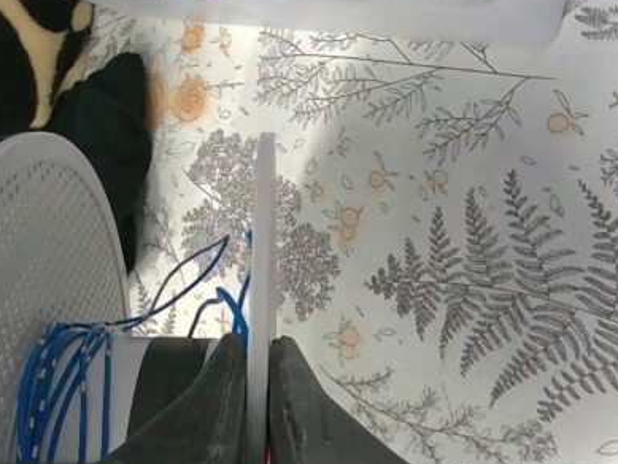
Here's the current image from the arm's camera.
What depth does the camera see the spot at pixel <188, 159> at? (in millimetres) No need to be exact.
427
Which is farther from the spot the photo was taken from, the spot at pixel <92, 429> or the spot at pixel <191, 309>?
spot at pixel <191, 309>
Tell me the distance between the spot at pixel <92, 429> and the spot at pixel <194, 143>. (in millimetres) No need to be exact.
280
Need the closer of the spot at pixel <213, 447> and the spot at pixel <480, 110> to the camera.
spot at pixel <213, 447>
